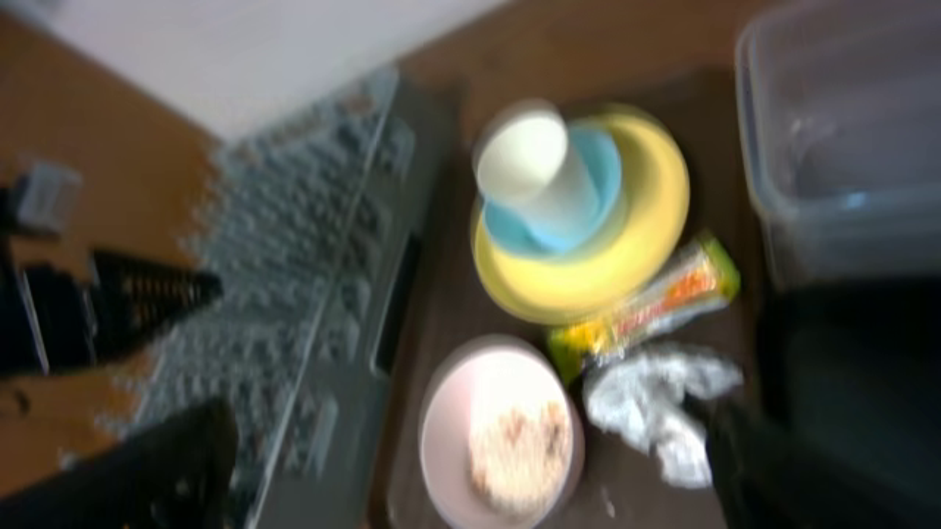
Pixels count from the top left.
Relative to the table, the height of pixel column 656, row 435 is 0.024m.
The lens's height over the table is 0.320m.
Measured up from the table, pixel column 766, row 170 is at 0.099m.
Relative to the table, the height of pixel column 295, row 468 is 0.069m.
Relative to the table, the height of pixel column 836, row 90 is 0.021m.
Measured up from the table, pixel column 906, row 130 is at 0.000m.
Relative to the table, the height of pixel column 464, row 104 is 0.000m.
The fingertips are 0.240m off the table.
